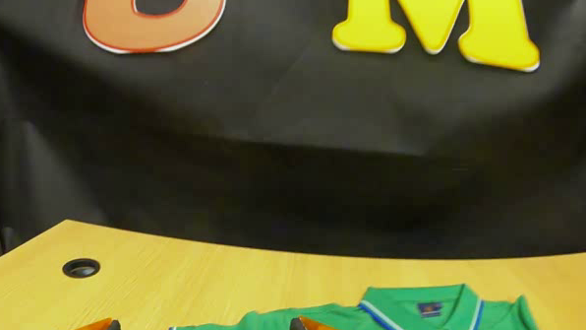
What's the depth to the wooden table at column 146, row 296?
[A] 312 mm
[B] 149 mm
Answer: A
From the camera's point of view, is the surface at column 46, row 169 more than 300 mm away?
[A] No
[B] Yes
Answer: B
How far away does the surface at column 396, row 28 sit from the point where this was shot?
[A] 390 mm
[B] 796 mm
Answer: A
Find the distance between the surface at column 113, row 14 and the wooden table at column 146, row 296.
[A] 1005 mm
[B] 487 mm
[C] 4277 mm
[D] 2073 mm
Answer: B
